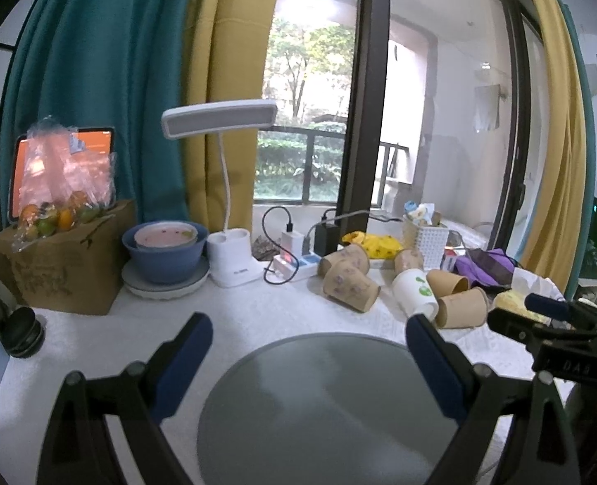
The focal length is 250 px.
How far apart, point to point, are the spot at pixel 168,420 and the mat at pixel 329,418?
171mm
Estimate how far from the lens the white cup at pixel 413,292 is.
382mm
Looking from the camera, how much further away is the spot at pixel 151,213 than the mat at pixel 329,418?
247mm
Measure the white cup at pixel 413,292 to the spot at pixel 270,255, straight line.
321mm
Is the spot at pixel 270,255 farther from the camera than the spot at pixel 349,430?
yes
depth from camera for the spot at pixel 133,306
345mm
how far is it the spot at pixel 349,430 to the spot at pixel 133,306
364mm
